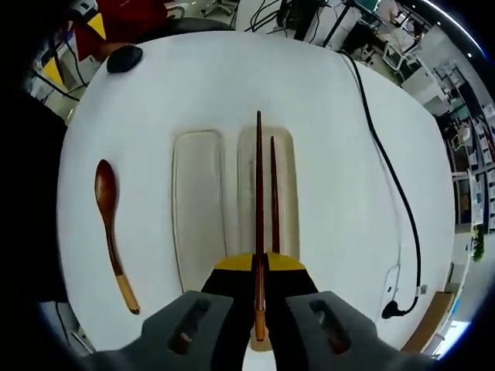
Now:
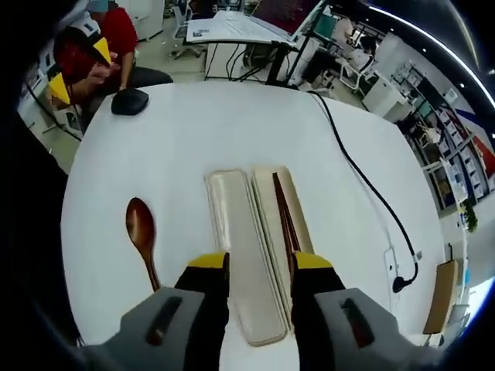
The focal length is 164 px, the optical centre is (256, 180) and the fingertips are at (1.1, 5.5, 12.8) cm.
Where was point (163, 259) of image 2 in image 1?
[123, 227]
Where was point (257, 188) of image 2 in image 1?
[239, 154]
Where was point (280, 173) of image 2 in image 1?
[278, 139]
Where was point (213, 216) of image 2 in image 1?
[172, 181]
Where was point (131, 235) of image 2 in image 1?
[96, 198]
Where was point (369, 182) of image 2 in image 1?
[392, 170]
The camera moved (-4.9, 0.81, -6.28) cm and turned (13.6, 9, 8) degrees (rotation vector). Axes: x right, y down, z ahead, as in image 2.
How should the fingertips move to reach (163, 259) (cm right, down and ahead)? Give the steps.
In image 1: (123, 227)
Lens distortion: too large to triangulate
Depth ≈ 15.1 cm
Right of the camera ≈ -10.7 cm
Down from the camera ≈ 9.1 cm
Offset = (right, down, depth) - fingertips = (-10.7, 9.1, 15.1) - (1.1, 5.5, 12.8) = (-11.8, 3.6, 2.3) cm
Would the fingertips close on that exact spot? no
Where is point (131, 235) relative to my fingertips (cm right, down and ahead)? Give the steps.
In image 1: (96, 198)
Lens distortion: too large to triangulate
Depth ≈ 14.3 cm
Right of the camera ≈ -14.7 cm
Down from the camera ≈ 6.5 cm
Offset = (right, down, depth) - fingertips = (-14.7, 6.5, 14.3) - (1.1, 5.5, 12.8) = (-15.8, 1.0, 1.5) cm
Would the fingertips close on that exact spot? no
